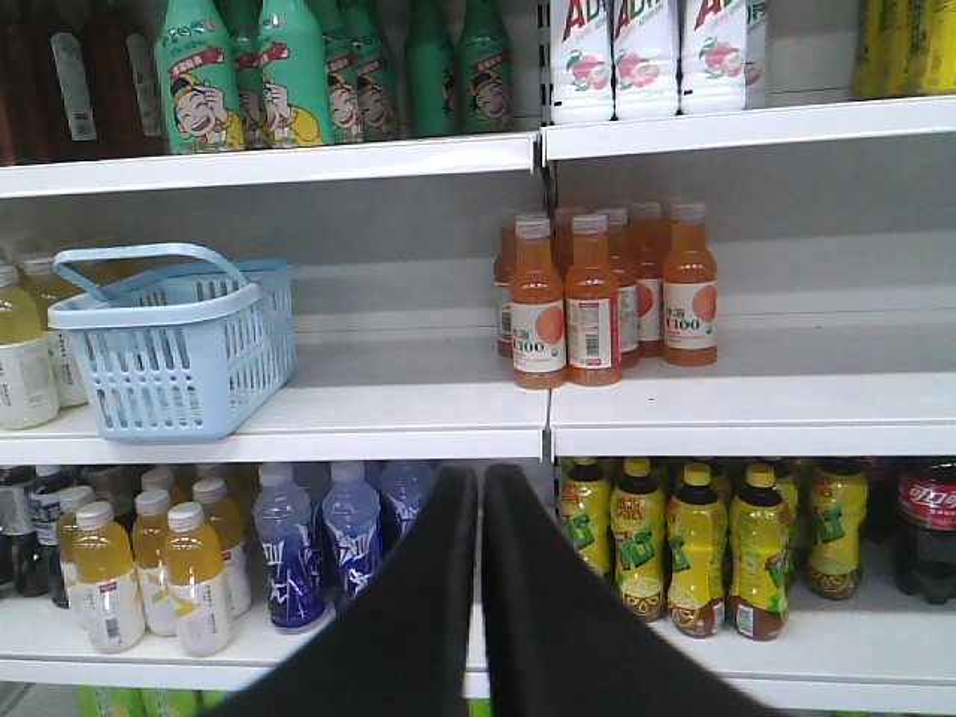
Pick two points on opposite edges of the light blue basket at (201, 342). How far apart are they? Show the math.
Physical size ~ 25.6 cm
Edge pixels: (72, 342), (293, 342)
Apparent size = 293 - 72 = 221 px
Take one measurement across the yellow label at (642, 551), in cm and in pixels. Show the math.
Physical size ~ 5.4 cm
Edge pixels: (616, 551), (662, 551)
Apparent size = 662 - 616 = 46 px
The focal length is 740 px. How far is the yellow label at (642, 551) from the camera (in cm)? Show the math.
Depth = focal length * physical size / apparent size = 740 * 5.4 / 46 = 86.9 cm
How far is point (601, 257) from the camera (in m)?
0.830
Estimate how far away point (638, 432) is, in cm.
74.2
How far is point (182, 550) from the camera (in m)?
0.870
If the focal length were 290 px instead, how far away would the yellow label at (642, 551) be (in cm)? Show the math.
Depth = focal length * physical size / apparent size = 290 * 5.4 / 46 = 34.0 cm
